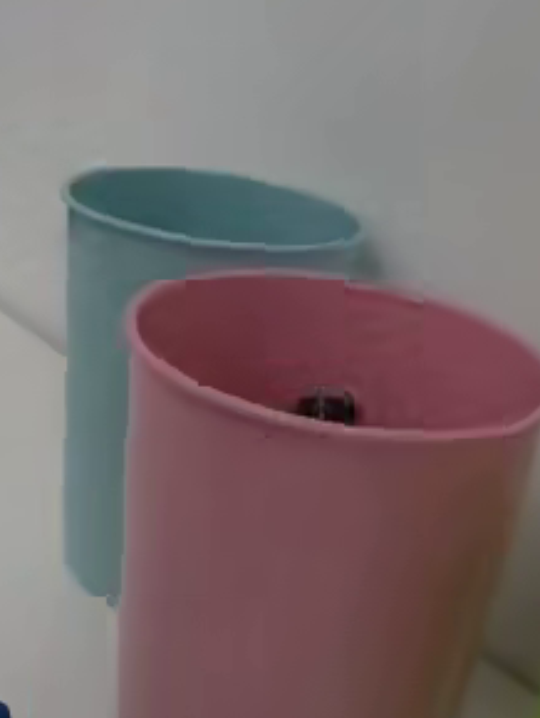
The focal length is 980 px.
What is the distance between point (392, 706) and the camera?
0.352 m

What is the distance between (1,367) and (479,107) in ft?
1.701

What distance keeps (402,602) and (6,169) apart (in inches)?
26.87

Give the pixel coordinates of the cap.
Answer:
(325, 404)

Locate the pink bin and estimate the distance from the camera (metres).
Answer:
(298,637), 0.331 metres

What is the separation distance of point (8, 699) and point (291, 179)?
34.4 cm

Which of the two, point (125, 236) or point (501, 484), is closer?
point (501, 484)

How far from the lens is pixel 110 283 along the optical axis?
0.488 meters

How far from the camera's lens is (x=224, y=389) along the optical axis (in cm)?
42.9

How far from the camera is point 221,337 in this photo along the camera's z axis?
422 mm

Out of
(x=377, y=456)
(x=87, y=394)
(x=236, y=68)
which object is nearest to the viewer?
(x=377, y=456)

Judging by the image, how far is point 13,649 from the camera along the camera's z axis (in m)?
0.527

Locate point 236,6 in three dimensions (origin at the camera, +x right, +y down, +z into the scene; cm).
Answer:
(-1.9, -22.0, 63.7)

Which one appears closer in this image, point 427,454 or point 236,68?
point 427,454

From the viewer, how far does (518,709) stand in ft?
1.718

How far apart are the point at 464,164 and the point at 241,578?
284mm

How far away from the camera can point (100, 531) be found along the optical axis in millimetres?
557

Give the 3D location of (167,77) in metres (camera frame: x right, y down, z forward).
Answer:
(-0.069, -0.193, 0.703)

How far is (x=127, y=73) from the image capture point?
738 mm
